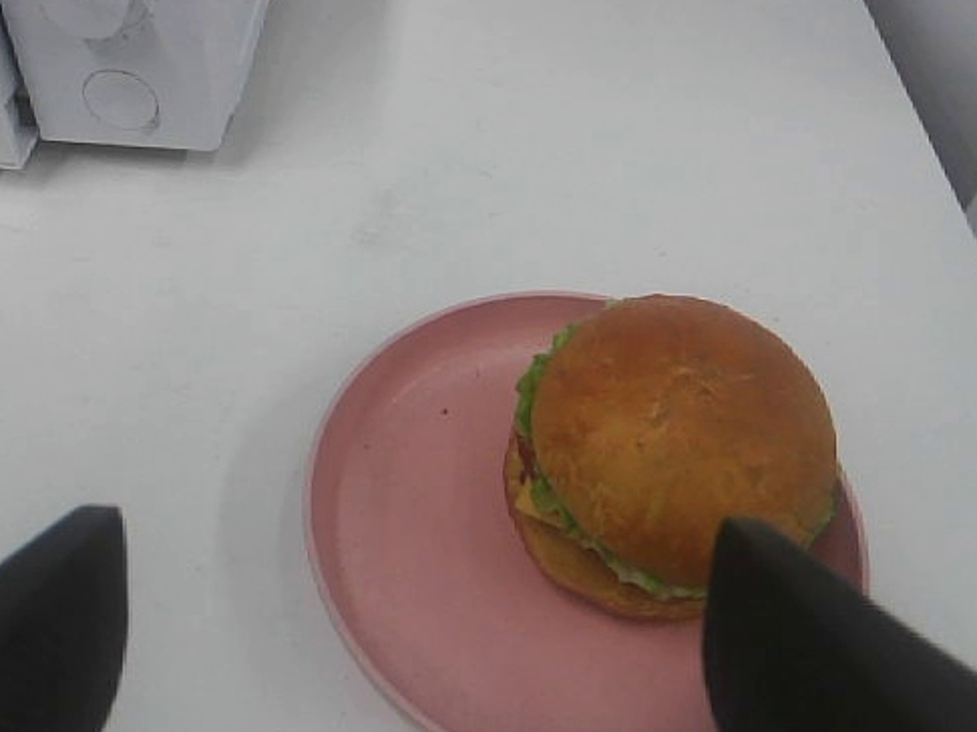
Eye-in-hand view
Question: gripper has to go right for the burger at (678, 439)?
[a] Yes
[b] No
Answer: [a] Yes

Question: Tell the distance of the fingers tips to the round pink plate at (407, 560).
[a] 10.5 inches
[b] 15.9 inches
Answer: [a] 10.5 inches

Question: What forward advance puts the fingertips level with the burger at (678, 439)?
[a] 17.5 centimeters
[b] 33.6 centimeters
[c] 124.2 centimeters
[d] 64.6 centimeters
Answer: [a] 17.5 centimeters

